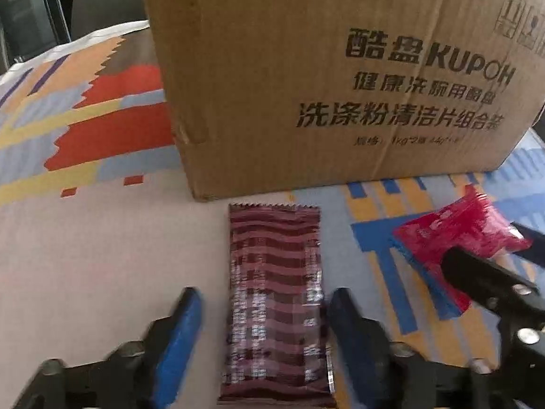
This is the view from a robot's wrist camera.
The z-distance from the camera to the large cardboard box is 92 mm.
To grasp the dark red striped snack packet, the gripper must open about 40 mm.
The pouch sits 124 mm from the camera.
